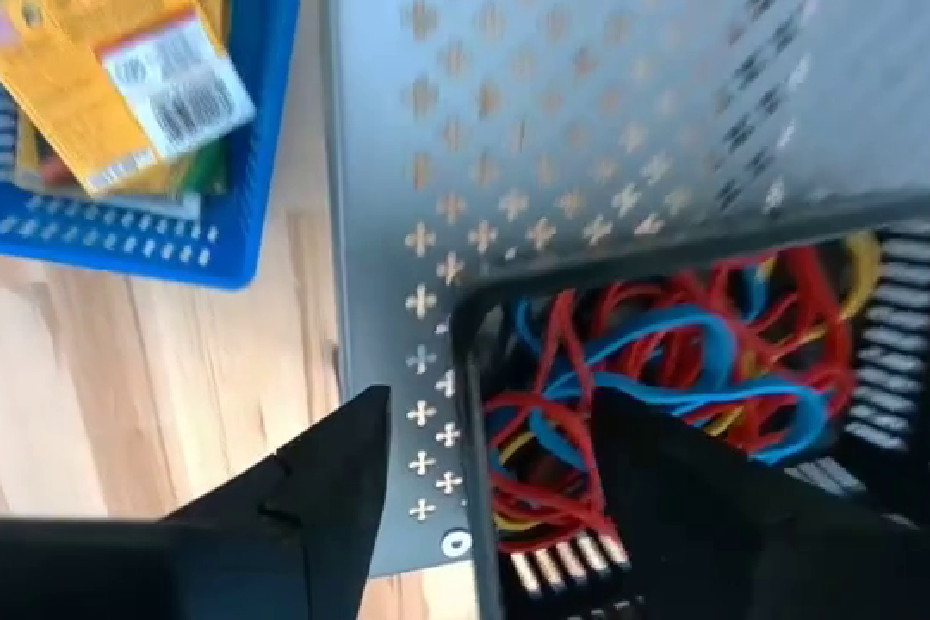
If this photo were cropped to just its right half, would most of the yellow printed packet seen at (116, 71) survive the crop?
1: yes
2: no
2

Reading the photo right to left like a line of Arabic text, do you come to the yellow printed packet seen at (116, 71) before or after the photo's centre?
1: before
2: after
2

